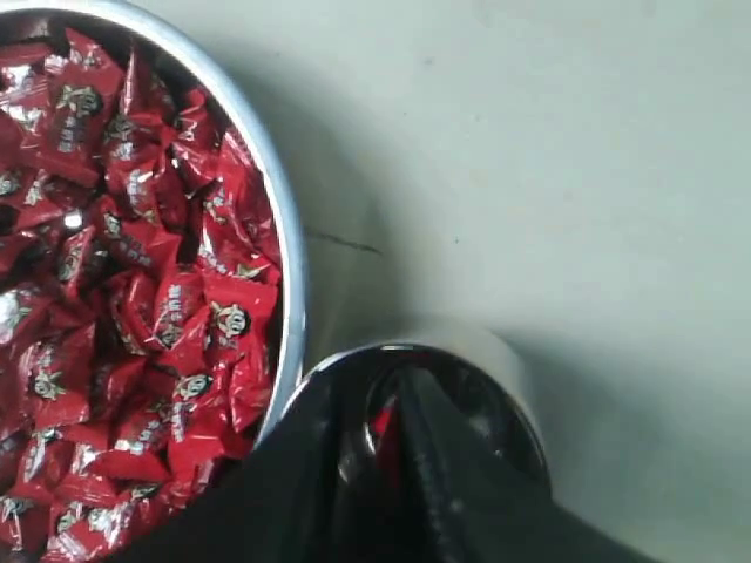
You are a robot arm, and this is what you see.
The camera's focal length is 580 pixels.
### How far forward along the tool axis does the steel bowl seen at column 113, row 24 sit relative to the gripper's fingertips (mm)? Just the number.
122

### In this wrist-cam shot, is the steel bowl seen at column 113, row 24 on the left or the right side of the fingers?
left

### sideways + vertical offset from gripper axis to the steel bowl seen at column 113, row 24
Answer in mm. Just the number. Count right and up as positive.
[-90, 77]

